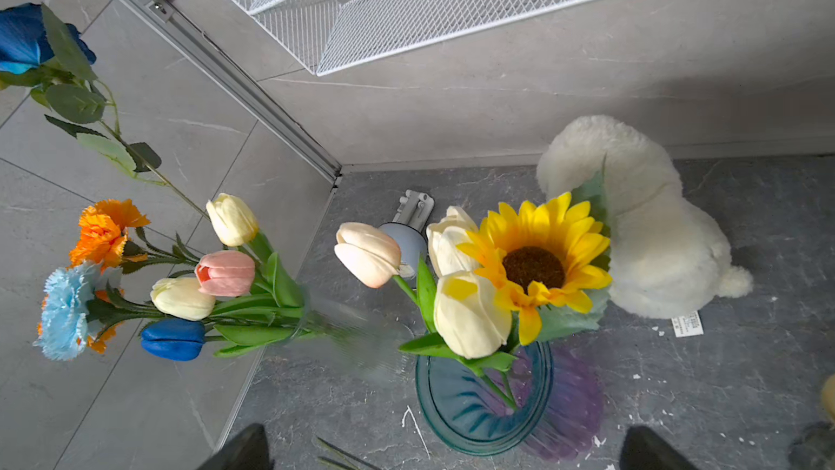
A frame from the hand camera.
Which side of the pale blue carnation would you tap to send it toward the middle of the picture, right or left?
Answer: left
On a mirror-reversed display of this view, which side of the pale blue carnation would the pink tulip @ <224, 271> show up on, right or left?
Answer: left
To approach the pink tulip @ <224, 271> from its side facing toward the gripper, should you come in from the left or right, in the camera's view?
Answer: right
